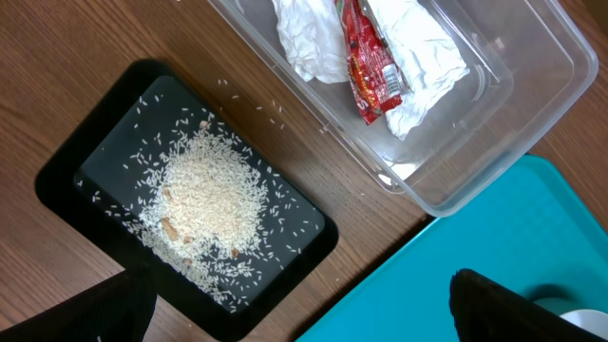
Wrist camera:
(1) How far from the tips of my gripper is the red wrapper? In cm, please. Number only.
Solution: 26.7
(2) How far from the tips of my gripper is the teal tray at (x=524, y=236)? In cm, please. Number only.
Solution: 40.1
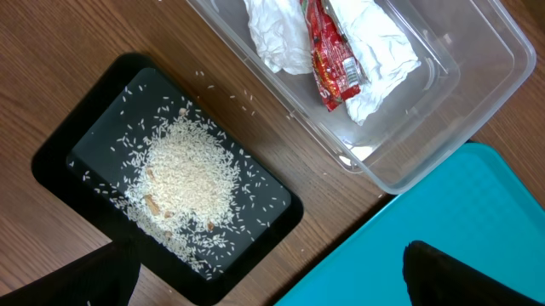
(3) How far from the tips of my gripper is the black tray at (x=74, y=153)? In cm, please. Number only.
Solution: 34.9
(4) How far from the tips of my gripper is the red wrapper? In cm, please. Number only.
Solution: 27.0
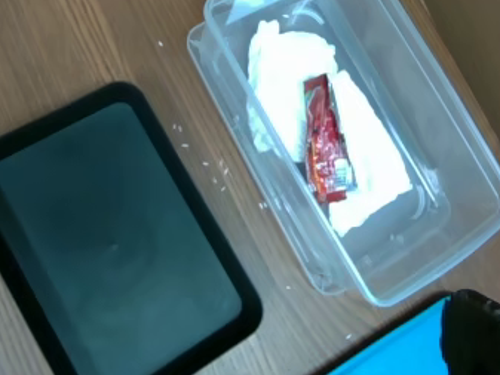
(5) How far from the tips of my gripper is the red wrapper? In cm, please. Number only.
Solution: 42.0
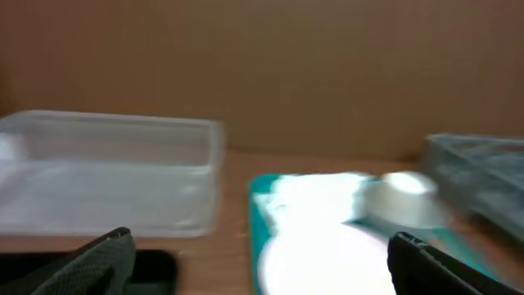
(6) How far from the tips of my gripper is the teal tray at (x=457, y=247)? In cm, please. Number only.
Solution: 43.1
